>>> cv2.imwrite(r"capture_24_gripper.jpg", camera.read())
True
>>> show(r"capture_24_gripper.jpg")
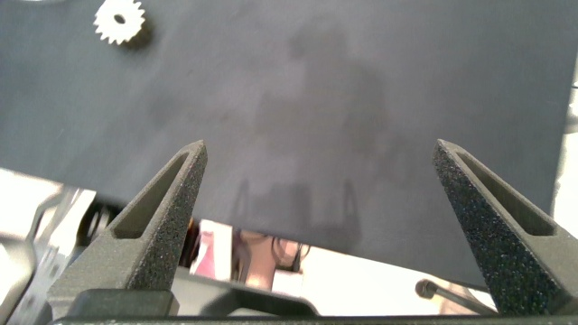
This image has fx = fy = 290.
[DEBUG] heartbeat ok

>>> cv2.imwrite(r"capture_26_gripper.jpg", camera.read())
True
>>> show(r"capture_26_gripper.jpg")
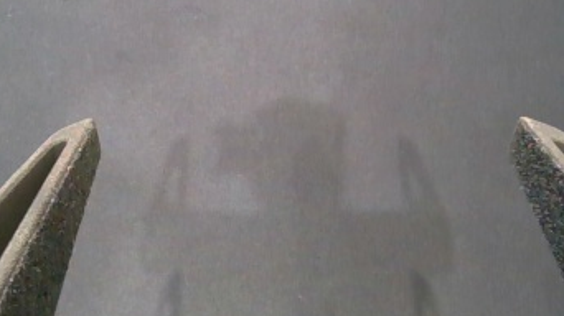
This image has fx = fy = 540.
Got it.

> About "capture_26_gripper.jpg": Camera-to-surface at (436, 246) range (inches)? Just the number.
9.4
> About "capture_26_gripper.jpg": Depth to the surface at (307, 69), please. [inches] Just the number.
10.5
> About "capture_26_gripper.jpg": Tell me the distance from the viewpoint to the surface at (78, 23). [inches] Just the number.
10.7
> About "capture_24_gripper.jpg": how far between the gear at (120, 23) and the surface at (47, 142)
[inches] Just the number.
5.4
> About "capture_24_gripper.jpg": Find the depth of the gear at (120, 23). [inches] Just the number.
10.9
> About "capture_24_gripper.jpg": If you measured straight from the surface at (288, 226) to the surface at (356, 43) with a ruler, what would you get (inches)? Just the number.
8.0
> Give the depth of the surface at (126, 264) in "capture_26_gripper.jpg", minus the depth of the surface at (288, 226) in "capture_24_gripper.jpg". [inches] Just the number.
-2.8
